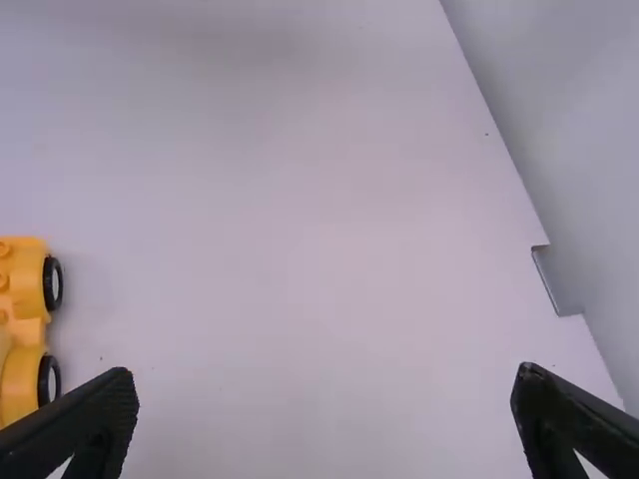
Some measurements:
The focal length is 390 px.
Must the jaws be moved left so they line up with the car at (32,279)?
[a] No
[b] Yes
[b] Yes
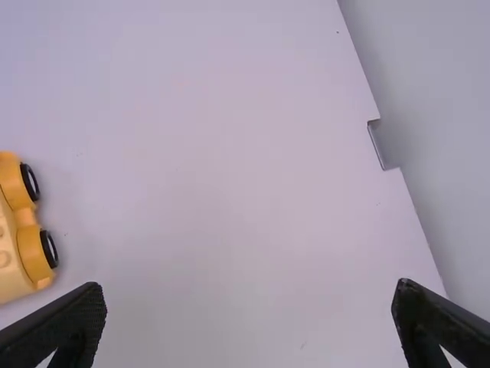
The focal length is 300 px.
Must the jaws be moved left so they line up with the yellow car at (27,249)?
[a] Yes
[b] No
[a] Yes
